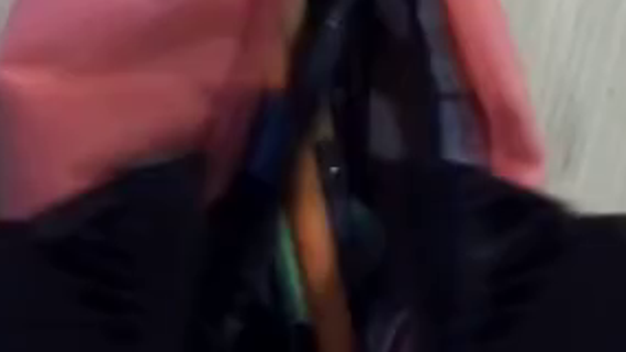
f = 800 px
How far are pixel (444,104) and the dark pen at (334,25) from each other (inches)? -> 1.3 inches
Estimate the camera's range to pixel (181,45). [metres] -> 0.201 metres
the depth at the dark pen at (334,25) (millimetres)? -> 195 millimetres
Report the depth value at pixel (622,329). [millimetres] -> 127 millimetres
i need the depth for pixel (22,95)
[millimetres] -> 216 millimetres
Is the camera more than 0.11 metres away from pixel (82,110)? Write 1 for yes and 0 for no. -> 1
